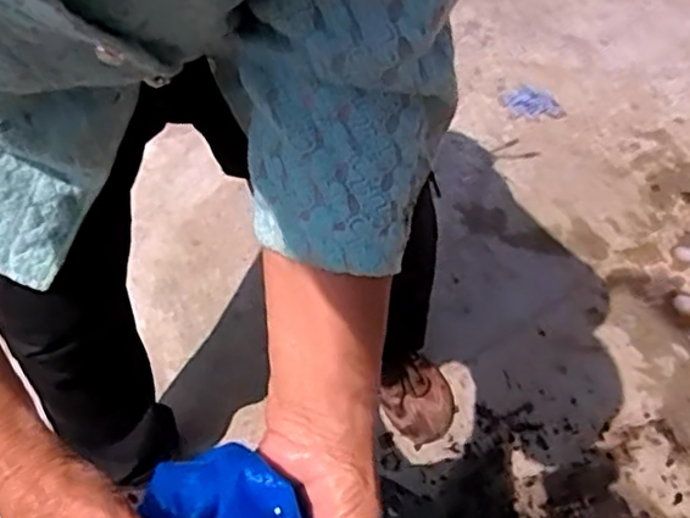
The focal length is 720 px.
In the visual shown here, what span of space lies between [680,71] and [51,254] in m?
1.194

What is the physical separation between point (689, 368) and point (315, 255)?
0.864 metres

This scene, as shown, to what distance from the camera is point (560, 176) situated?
1237 millimetres

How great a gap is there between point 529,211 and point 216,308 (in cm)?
53.6

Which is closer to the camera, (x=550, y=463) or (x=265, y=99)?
(x=265, y=99)

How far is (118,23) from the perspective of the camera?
280 mm

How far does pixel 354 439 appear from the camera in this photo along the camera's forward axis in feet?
1.165

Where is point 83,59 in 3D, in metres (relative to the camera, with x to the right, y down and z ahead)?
(-0.111, -0.084, 0.314)

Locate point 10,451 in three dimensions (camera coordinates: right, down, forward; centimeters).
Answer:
(-15.6, 9.0, 32.9)

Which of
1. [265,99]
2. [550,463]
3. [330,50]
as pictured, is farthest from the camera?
[550,463]

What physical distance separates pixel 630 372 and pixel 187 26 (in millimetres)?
910

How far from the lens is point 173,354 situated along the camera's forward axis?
3.574 feet

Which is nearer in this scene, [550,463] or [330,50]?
[330,50]

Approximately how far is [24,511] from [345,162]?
0.700 ft

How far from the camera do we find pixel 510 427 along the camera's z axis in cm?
99.1

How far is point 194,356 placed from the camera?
1.089 metres

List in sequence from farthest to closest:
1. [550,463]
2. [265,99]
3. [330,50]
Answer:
[550,463] > [265,99] > [330,50]

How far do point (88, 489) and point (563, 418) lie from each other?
2.631 feet

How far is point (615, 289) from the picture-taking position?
111.2 cm

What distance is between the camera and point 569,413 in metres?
0.996

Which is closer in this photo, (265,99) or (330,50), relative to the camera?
(330,50)

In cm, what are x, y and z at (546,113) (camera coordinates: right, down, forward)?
(35.5, -25.1, 131.0)

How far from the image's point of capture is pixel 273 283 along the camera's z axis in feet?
1.195
